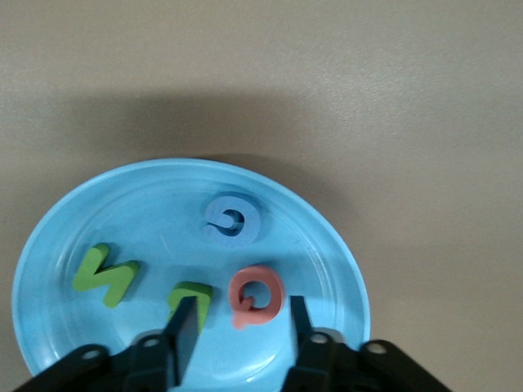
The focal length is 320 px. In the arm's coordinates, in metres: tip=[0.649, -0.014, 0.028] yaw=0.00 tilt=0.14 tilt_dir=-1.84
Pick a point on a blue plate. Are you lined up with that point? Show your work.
Blue plate: pixel (142, 208)
Spot straight below the gripper: (245, 291)
Gap right in the picture ≈ -0.057 m
Gap up in the picture ≈ 0.049 m
Picture right, in the arm's axes = (cos(yaw), sin(yaw)) = (cos(0.00), sin(0.00)) = (1.000, 0.000)
Picture up, in the arm's axes = (-sin(yaw), cos(yaw)) = (0.000, 1.000)
Move = gap right × picture right + gap up × picture up = -0.057 × (1.000, 0.000) + 0.049 × (0.000, 1.000) = (-0.057, 0.049) m
Target = tip + move = (0.649, -0.014) + (-0.057, 0.049) = (0.592, 0.035) m
Distance to move = √((-0.057)² + 0.049²) = 0.075 m
Lined up (within 0.02 m)? 0.075 ≥ 0.02, so no
